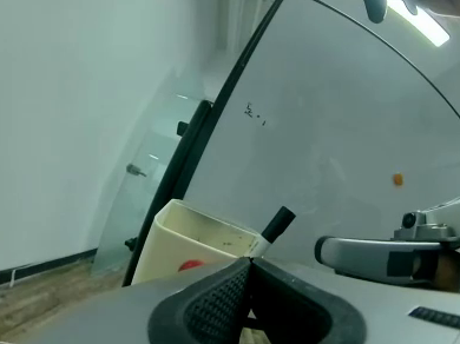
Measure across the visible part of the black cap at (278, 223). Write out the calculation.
True size: about 4.0 cm
Endpoints: (266, 240), (289, 210)
Apparent size = sqrt((289 - 266)^2 + (240 - 210)^2) = 38 px
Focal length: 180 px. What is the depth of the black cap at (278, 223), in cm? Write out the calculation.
Depth = focal length * true size / apparent size = 180 * 4.0 / 38 = 18.9 cm
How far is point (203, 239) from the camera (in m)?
0.215
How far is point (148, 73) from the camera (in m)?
1.538
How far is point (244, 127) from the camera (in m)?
0.314
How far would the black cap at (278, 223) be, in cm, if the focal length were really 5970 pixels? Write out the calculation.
Depth = focal length * true size / apparent size = 5970 * 4.0 / 38 = 628.4 cm
